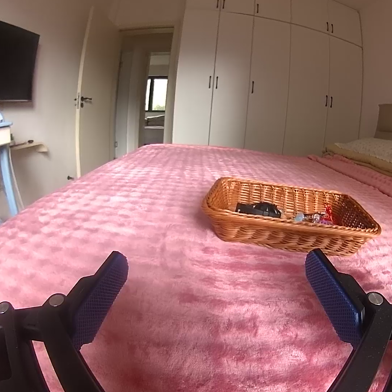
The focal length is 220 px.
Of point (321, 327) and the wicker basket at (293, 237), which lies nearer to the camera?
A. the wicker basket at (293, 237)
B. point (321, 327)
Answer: B.
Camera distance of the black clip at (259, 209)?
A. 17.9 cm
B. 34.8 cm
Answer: B.
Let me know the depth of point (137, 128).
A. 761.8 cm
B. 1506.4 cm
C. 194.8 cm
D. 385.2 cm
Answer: D.
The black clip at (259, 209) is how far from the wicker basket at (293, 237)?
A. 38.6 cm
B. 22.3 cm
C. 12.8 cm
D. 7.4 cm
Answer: D.
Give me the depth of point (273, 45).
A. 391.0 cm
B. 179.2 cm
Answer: B.
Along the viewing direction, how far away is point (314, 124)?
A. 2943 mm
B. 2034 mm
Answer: B.
